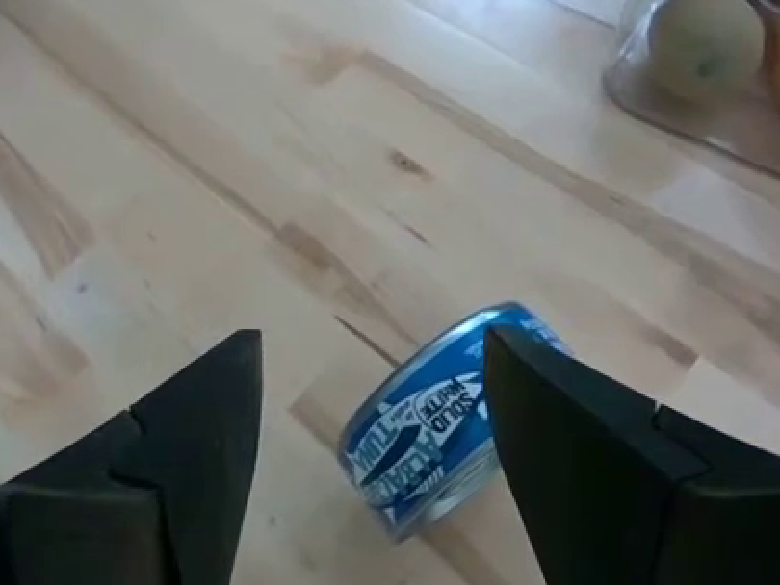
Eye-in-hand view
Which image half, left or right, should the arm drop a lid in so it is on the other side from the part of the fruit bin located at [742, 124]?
Left
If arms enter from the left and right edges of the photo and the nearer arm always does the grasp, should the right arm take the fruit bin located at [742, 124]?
Yes
